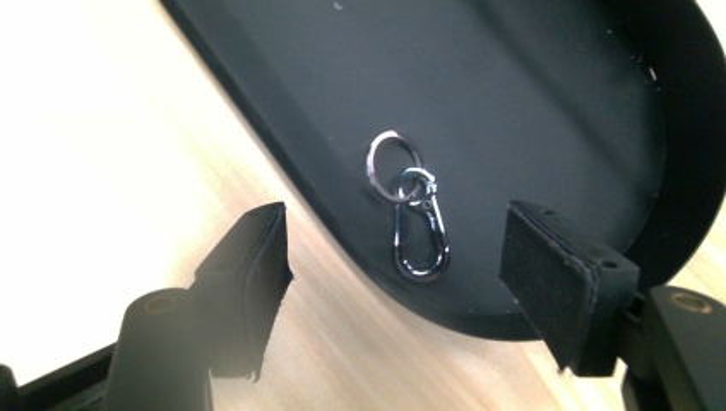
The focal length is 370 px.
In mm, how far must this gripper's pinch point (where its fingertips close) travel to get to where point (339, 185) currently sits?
56

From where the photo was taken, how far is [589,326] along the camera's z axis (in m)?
0.070

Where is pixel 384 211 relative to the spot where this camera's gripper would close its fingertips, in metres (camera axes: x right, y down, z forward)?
(0.001, -0.004, 0.051)

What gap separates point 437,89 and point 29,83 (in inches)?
7.29

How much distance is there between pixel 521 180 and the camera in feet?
0.534

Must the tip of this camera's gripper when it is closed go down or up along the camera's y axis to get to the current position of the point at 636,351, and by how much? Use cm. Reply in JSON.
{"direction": "down", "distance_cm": 1.9}

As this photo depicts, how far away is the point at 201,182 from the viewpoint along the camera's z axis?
16.5 cm

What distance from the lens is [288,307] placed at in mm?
164

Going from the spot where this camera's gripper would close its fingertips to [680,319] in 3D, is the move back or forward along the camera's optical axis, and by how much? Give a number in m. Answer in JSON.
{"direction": "back", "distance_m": 0.054}

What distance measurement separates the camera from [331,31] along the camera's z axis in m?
0.163

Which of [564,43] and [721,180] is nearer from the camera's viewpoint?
[721,180]

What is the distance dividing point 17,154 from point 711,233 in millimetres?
310

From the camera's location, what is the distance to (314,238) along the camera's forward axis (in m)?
0.164

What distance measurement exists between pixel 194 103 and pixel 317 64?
0.058 meters

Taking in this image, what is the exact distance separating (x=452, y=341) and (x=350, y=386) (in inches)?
1.94

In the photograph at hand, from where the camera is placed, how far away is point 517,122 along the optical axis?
163mm

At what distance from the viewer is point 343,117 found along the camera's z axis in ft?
0.535

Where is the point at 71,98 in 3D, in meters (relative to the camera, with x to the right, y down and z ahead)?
(-0.133, -0.049, 0.168)

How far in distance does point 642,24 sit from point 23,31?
27.4 centimetres

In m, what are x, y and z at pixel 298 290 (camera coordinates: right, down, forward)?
(-0.028, 0.038, 0.164)

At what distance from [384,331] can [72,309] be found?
0.455 feet

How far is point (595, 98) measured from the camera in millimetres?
161

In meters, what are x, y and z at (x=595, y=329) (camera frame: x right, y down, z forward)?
(0.044, 0.024, 0.070)
